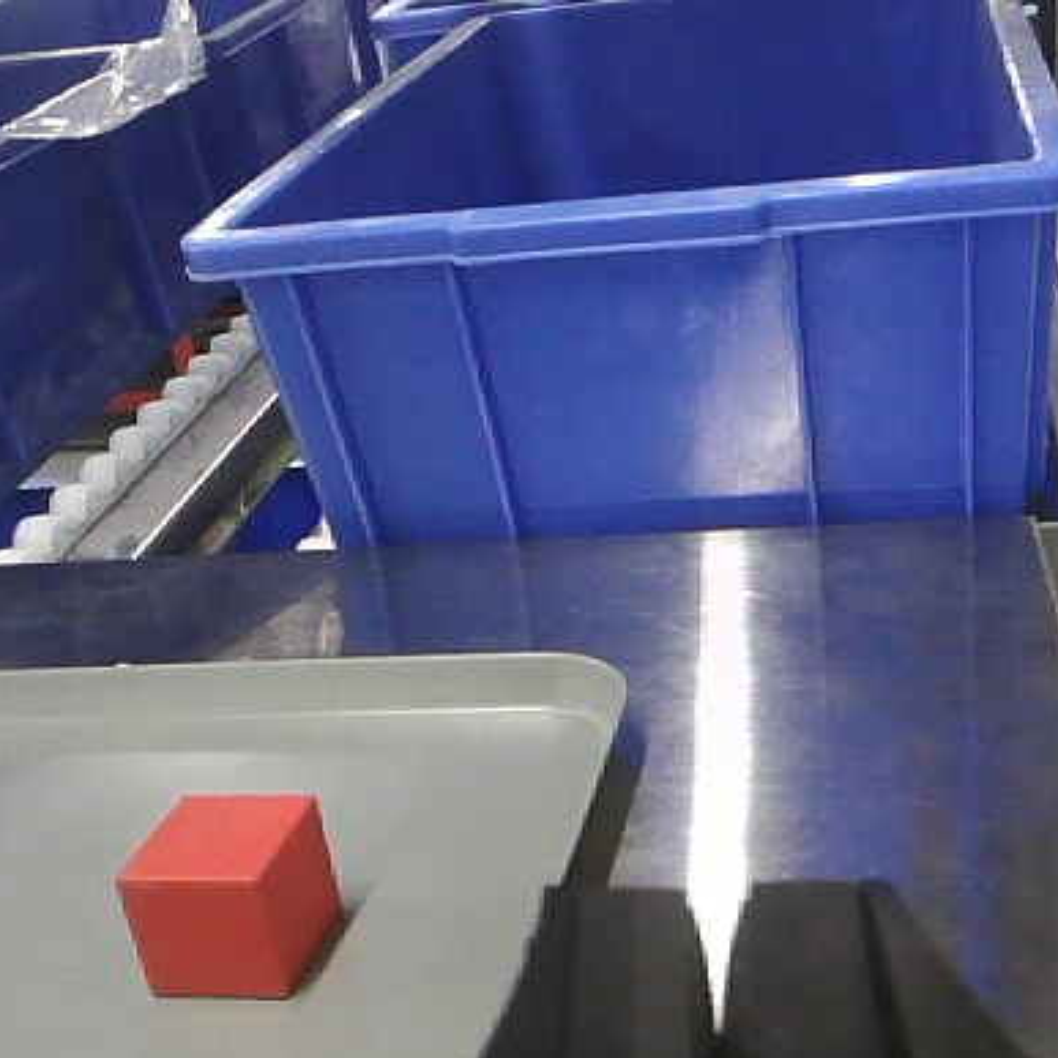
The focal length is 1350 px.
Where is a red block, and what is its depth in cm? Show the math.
Pixel: (228, 889)
Opposite edges: (121, 896), (337, 896)
Span in pixels = 337 - 121 = 216 px
Real span: about 5.1 cm
Distance = focal length * real span / span in pixels = 1350 * 5.1 / 216 = 31.9 cm
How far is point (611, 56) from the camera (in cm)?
90.1
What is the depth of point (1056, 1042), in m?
0.30
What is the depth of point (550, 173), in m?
0.94
